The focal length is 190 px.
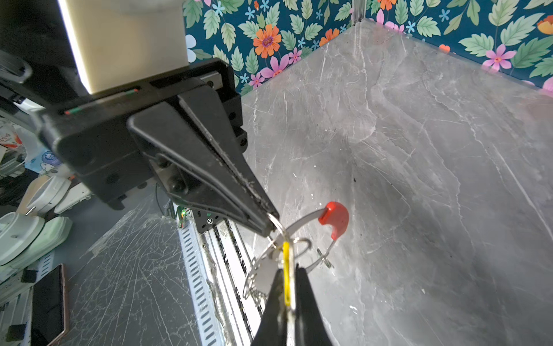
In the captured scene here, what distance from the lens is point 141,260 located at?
441mm

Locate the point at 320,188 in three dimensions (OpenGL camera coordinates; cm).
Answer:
(6.9, -4.5, -43.2)

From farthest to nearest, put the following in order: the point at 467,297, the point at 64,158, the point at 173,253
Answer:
the point at 173,253 → the point at 467,297 → the point at 64,158

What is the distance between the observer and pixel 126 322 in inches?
15.10

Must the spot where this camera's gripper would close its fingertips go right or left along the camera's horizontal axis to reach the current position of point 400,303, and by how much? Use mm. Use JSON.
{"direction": "right", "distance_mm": 174}

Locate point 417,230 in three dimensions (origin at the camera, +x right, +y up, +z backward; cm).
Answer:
(22.8, -10.7, -35.0)

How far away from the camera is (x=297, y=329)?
62mm

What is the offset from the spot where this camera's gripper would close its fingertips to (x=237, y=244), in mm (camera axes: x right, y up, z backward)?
(-112, -107, -323)

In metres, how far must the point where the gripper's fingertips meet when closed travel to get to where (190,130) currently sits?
0.082

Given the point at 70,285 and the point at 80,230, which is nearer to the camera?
the point at 70,285

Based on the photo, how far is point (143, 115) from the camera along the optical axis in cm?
8.9

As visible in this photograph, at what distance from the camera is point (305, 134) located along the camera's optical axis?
0.517 metres

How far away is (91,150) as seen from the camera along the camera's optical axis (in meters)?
0.085

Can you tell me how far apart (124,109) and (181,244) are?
1.426 feet

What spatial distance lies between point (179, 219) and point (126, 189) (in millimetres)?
410

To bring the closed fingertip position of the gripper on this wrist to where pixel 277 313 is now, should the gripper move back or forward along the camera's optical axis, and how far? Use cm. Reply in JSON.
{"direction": "back", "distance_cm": 2.9}

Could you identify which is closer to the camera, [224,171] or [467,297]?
[224,171]

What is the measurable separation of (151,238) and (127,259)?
0.213 ft

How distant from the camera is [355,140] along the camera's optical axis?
47.1 cm

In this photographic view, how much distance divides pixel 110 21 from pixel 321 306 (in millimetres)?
393

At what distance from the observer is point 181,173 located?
4.51 inches

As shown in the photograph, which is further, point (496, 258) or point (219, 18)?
point (219, 18)

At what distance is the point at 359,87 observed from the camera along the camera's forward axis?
554 mm

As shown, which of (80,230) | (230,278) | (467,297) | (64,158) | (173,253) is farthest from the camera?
(80,230)

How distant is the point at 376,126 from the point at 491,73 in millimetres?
307

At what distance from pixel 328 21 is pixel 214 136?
0.825m

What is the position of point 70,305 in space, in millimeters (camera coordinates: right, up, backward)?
(-483, -284, -427)
